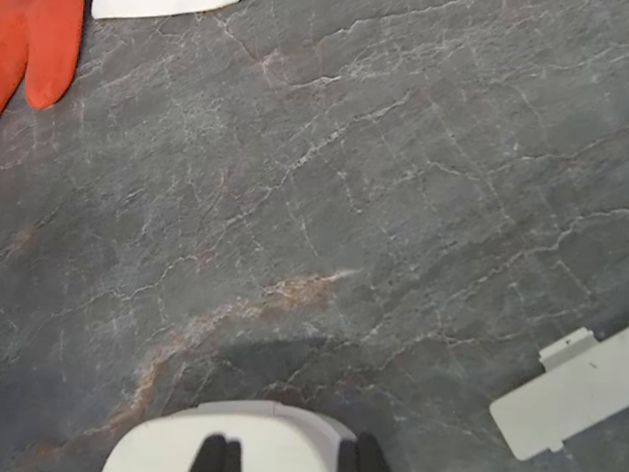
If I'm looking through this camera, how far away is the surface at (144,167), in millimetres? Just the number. 283
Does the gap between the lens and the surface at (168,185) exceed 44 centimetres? no
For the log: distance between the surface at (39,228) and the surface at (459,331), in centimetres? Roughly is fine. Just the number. 22
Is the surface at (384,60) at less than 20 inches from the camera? yes
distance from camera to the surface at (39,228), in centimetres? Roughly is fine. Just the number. 30
